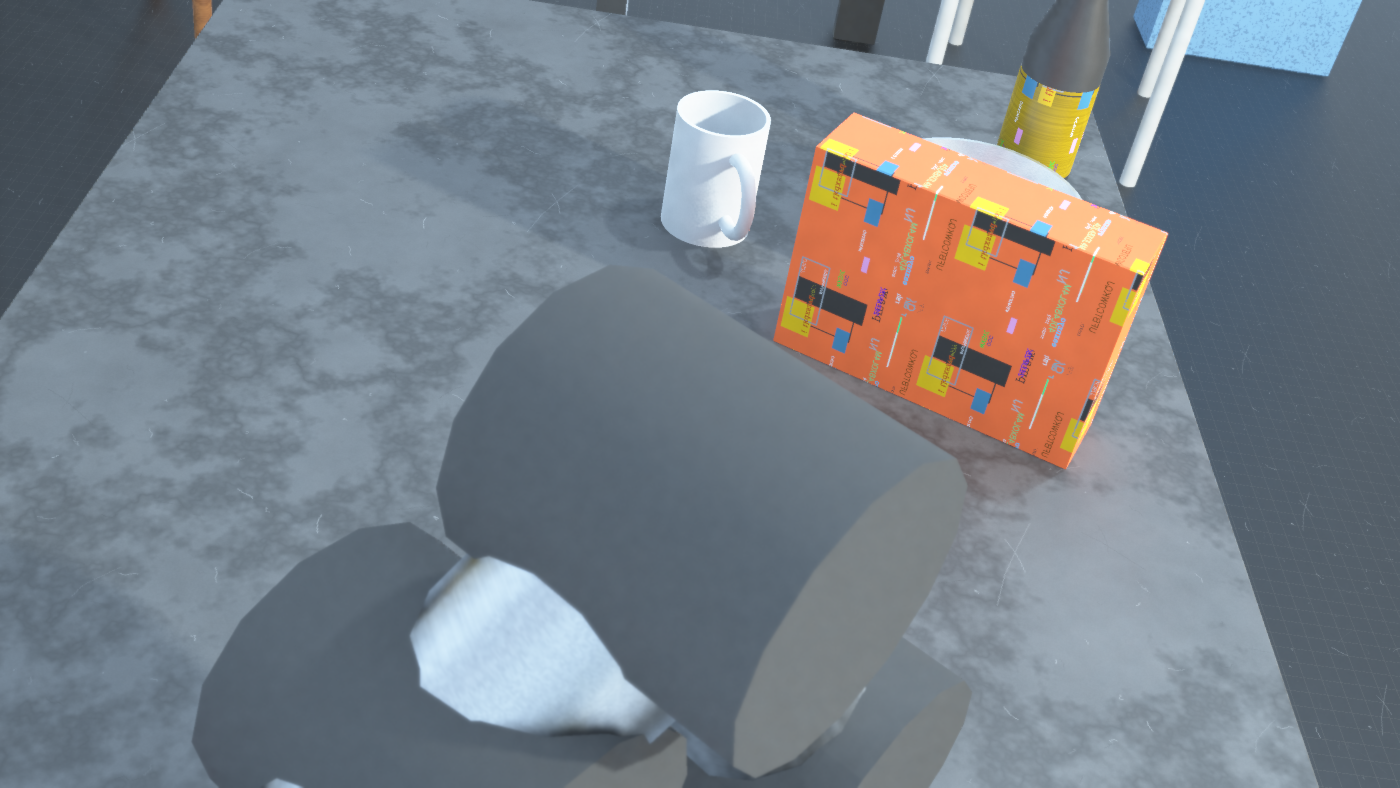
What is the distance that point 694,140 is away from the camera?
3.388 ft

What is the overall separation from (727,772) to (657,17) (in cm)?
251.5

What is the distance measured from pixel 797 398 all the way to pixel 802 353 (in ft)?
2.024

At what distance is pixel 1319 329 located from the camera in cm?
234.8

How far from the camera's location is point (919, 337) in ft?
3.098

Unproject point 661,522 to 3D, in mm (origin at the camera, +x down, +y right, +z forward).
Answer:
(31, -9, 365)

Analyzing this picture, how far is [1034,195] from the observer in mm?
901

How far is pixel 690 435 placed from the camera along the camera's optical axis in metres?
0.371

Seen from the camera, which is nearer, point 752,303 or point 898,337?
point 898,337

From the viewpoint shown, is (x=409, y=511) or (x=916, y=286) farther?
(x=916, y=286)

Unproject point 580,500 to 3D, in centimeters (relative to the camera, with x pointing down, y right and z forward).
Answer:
(2.7, -3.0, 37.5)

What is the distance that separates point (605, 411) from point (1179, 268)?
7.253 feet

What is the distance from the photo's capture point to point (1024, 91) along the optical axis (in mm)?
1117

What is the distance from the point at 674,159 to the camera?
3.470 ft

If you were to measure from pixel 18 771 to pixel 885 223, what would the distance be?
21.79 inches

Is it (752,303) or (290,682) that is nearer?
(290,682)

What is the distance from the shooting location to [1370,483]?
2060 mm
